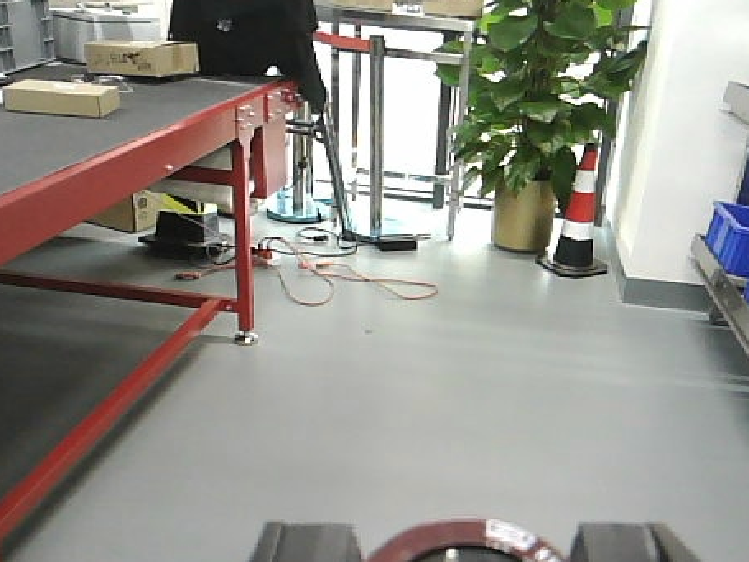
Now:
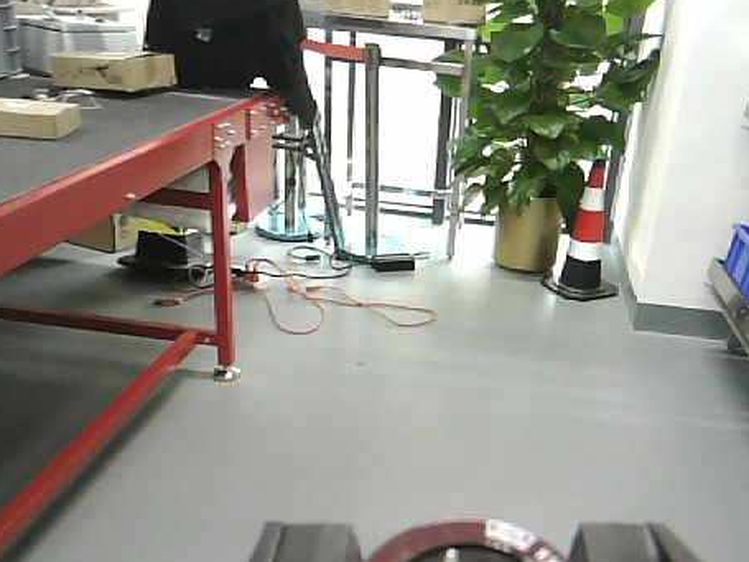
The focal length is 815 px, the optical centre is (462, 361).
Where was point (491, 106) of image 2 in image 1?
[489, 94]
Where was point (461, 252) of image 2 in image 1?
[461, 234]
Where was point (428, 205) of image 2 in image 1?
[429, 190]
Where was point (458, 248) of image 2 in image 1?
[458, 230]
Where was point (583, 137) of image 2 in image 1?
[575, 123]
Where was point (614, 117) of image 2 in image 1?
[605, 104]
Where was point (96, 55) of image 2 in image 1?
[126, 43]
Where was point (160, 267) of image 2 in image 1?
[179, 245]
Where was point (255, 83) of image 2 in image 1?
[269, 71]
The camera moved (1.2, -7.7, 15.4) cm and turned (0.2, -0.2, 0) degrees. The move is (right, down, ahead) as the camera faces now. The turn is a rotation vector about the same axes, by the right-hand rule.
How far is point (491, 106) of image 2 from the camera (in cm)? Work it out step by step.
In image 1: (489, 94)
Lens distortion: small
Without the rotation = (489, 94) rotated by (-0.2, 0.2, 0) degrees = (492, 97)
Parallax in y = 97 - 106 = -9 px, too small to triangulate
Depth by eye ≈ 296.7 cm
